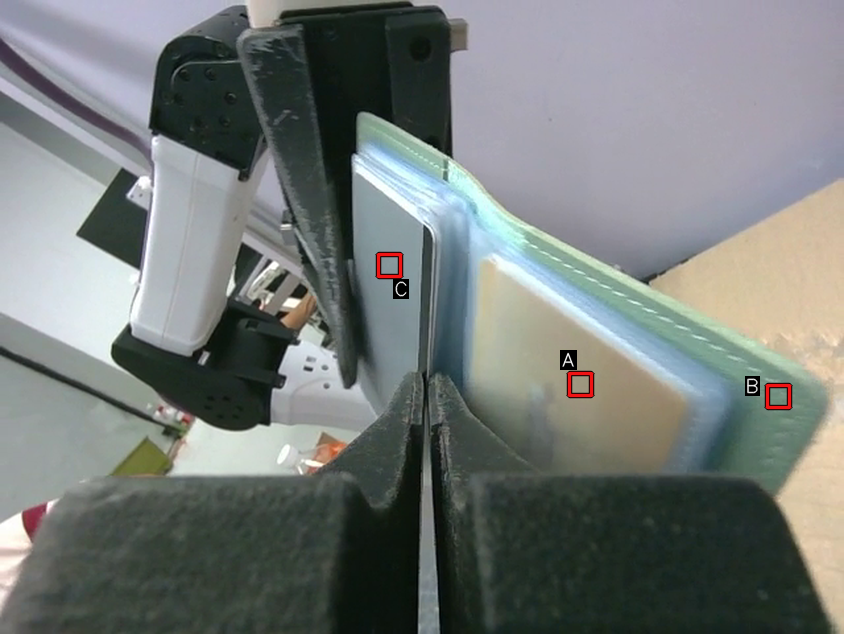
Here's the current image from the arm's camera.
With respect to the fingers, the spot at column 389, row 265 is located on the left.
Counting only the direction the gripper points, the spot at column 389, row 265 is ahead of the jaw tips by 0.030 m.
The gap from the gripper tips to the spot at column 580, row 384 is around 0.057 m.
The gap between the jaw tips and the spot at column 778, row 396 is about 0.093 m.
